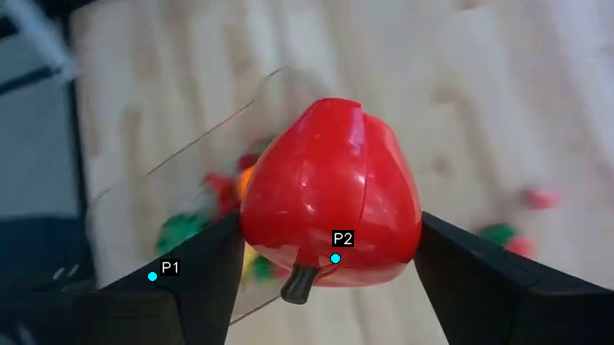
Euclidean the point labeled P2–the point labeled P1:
4 cm
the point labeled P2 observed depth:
8 cm
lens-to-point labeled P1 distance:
6 cm
